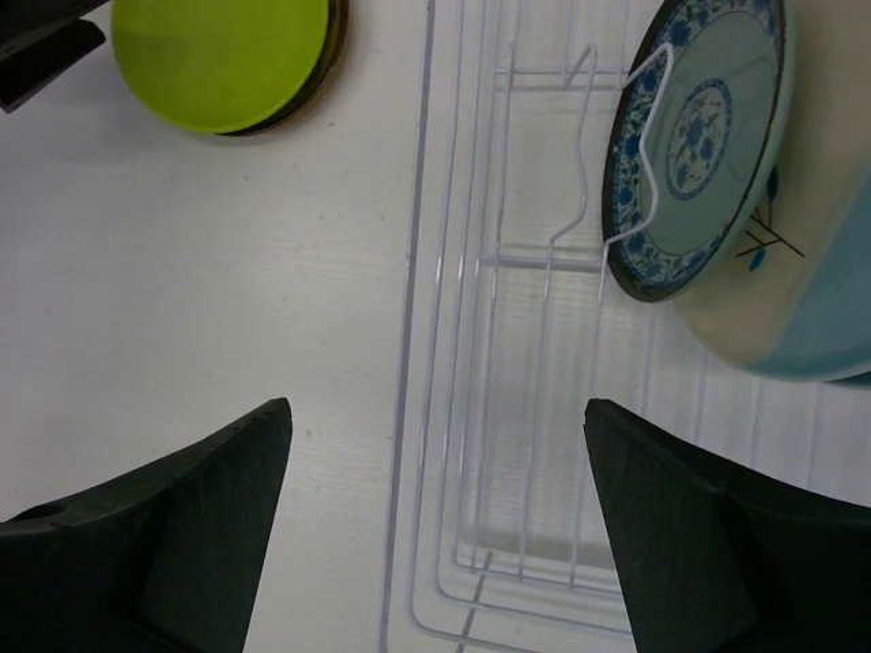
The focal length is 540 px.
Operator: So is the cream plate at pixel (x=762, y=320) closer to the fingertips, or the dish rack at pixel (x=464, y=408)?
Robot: The cream plate.
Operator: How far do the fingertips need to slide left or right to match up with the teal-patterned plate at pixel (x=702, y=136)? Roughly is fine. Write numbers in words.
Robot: Right one hundred twenty millimetres.
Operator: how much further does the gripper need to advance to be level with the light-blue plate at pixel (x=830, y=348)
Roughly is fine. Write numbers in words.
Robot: Thirty-six millimetres.
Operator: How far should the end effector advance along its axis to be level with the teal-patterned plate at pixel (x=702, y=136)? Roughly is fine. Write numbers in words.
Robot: One hundred forty-one millimetres.
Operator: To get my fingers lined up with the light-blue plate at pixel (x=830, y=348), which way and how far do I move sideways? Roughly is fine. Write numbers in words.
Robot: Right one hundred thirty-nine millimetres.
